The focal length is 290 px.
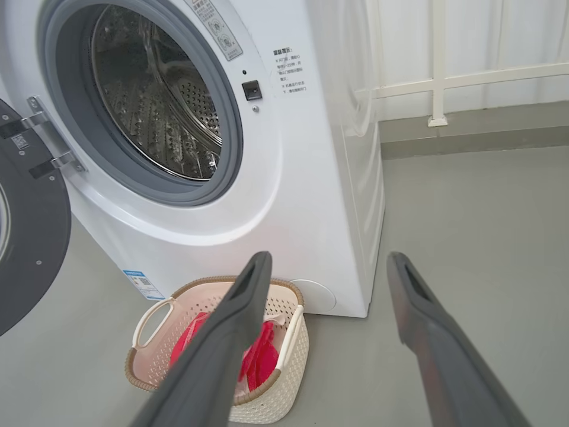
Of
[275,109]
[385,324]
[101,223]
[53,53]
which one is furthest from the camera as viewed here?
[101,223]

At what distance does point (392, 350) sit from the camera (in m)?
0.506

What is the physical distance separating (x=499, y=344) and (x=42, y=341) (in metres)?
1.073

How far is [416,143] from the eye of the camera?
1.029 meters

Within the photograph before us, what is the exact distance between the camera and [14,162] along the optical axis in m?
0.496

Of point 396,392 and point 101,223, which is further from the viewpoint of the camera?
point 101,223

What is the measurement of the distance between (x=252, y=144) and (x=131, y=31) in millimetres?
445

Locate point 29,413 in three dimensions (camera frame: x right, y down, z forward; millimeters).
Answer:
(-530, 414, 634)

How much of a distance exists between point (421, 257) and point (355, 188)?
1.040 ft

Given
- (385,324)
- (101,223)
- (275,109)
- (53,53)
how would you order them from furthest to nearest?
(101,223) → (385,324) → (53,53) → (275,109)

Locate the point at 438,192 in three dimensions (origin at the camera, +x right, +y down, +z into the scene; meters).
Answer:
(0.476, -0.065, 0.849)

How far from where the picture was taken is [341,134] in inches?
15.68

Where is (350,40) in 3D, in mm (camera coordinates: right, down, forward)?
(105, -274, 449)

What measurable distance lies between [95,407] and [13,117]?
1.792 feet

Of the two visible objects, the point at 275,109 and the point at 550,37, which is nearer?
the point at 275,109

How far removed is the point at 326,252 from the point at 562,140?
0.978 m

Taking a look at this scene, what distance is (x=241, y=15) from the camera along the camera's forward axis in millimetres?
317

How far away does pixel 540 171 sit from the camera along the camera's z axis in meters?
0.784

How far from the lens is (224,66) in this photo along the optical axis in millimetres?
374

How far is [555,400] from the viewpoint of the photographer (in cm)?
36.2

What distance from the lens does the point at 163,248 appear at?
63.0 centimetres

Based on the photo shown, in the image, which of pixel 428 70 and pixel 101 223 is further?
pixel 428 70

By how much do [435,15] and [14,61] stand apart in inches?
42.85
